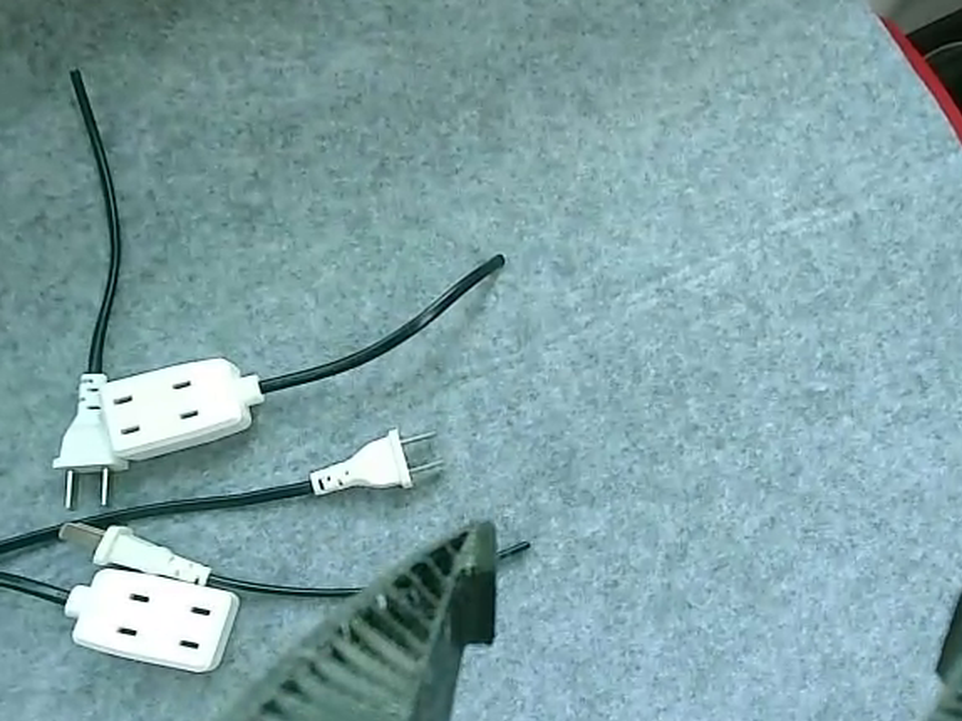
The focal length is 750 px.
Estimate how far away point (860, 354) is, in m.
0.37
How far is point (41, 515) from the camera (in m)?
0.30
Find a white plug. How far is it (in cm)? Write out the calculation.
Pixel: (136, 616)
Edge pixels: (68, 601), (229, 636)
Apparent size = √((229 − 68)² + (636 − 601)²) = 165 px
Real size ≈ 5.9 cm
Depth = focal length × real size / apparent size = 750 × 5.9 / 165 = 26.8 cm
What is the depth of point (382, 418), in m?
0.33
